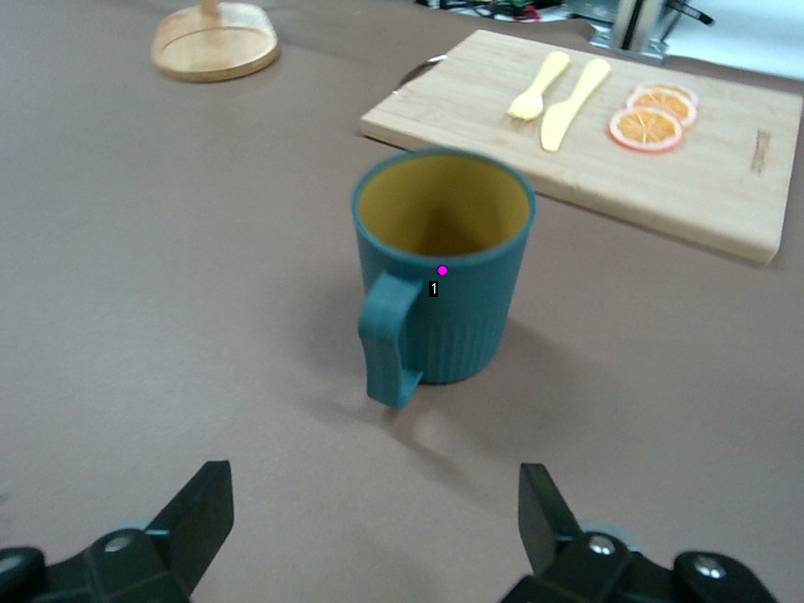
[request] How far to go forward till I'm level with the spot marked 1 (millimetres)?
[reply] 41 millimetres
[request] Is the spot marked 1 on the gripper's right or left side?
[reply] right
